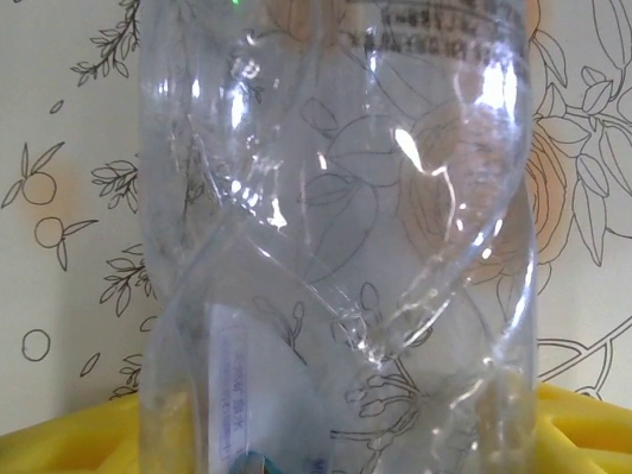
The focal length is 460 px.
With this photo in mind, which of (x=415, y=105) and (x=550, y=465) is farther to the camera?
(x=415, y=105)

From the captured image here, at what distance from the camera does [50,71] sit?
9.5 cm

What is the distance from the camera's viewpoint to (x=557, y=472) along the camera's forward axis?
0.197 feet

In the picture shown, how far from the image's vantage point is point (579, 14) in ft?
0.331

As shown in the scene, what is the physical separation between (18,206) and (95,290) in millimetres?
23

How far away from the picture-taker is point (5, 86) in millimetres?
95

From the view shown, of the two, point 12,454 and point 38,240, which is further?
point 38,240

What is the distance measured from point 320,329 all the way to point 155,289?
3.5 cm

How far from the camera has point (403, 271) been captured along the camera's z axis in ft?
0.301

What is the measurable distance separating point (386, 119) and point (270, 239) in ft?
0.111

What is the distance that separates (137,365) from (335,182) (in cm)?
5.5

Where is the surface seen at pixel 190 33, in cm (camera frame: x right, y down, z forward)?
(-2.6, -4.2, 9.5)

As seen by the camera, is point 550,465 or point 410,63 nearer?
point 550,465

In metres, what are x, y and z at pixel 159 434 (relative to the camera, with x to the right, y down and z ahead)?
(-0.025, 0.031, 0.074)

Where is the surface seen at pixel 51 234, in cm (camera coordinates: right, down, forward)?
(-5.4, -0.1, 9.5)

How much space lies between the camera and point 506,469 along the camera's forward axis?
0.078m

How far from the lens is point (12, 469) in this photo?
6.3cm

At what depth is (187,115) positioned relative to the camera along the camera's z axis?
94 mm

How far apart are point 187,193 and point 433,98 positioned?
0.054 metres

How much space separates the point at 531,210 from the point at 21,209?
10.8cm

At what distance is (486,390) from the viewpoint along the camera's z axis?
88mm
